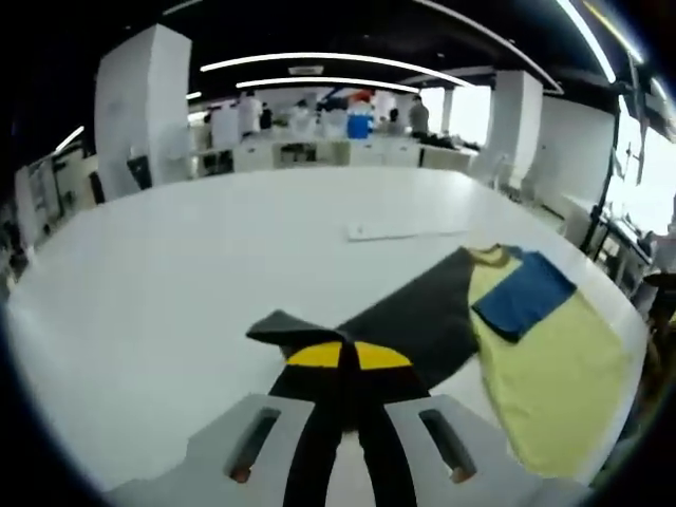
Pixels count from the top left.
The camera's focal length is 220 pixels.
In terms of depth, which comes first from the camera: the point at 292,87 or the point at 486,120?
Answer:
Checking the point at 292,87 against the point at 486,120, the one with less depth is the point at 486,120.
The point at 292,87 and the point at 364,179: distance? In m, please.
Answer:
The estimated distance from the point at 364,179 to the point at 292,87 is 6.47 m.
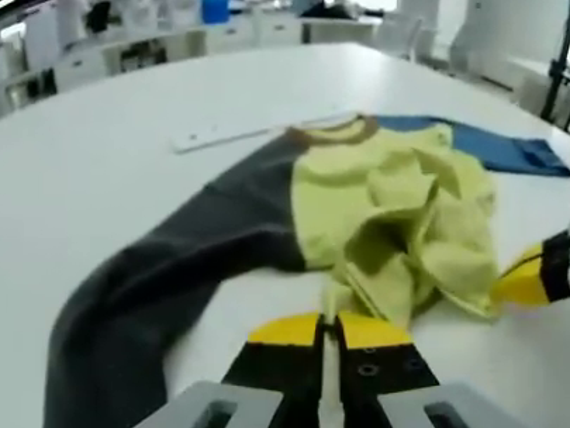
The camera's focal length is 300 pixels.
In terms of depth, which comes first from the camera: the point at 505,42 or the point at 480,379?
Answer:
Checking the point at 505,42 against the point at 480,379, the one with less depth is the point at 480,379.
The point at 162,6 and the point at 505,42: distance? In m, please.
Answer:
The estimated distance from the point at 505,42 to the point at 162,6 is 4.54 m.
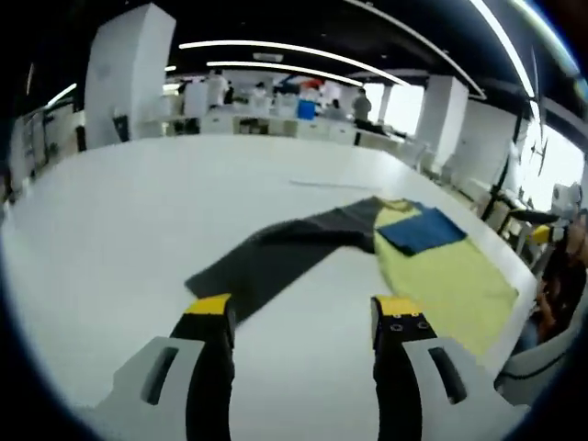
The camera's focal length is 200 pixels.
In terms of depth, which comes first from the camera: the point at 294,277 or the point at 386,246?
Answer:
Checking the point at 294,277 against the point at 386,246, the one with less depth is the point at 294,277.
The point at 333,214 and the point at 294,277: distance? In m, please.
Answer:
The estimated distance from the point at 294,277 to the point at 333,214 is 0.18 m.
